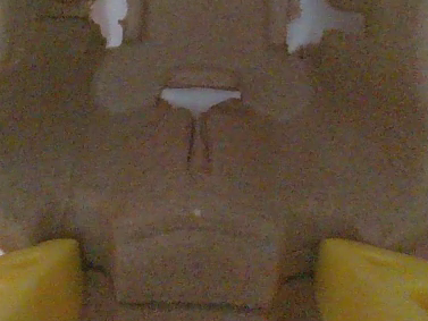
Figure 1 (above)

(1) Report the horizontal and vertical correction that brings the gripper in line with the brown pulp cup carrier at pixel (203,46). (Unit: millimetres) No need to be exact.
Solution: right by 1 millimetre; up by 34 millimetres
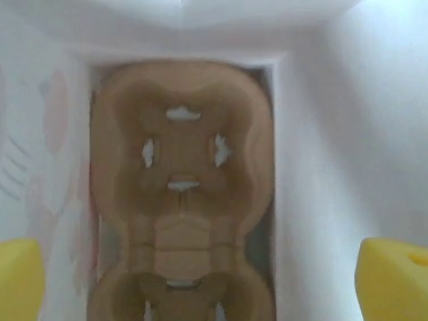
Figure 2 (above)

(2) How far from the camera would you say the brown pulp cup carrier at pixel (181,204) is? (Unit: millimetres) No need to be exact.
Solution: 268 millimetres
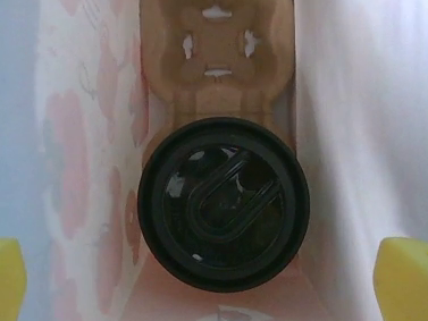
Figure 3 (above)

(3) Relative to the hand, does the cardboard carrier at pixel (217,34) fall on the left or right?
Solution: right
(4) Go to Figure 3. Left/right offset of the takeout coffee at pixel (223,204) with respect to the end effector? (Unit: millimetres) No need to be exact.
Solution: right by 14 millimetres
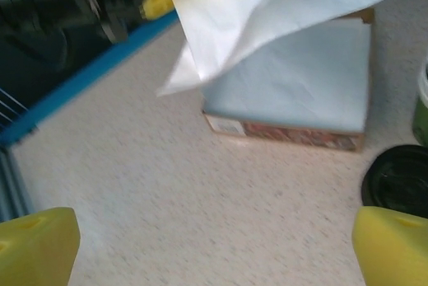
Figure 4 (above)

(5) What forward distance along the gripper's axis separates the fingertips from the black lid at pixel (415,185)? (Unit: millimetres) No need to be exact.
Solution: 198 millimetres
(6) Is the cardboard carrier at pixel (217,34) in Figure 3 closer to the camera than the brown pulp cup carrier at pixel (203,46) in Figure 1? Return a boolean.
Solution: false
